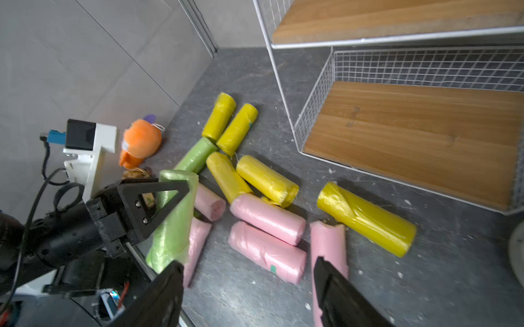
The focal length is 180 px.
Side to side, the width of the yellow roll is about 47 millimeters.
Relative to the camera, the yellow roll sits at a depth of 273 millimeters.
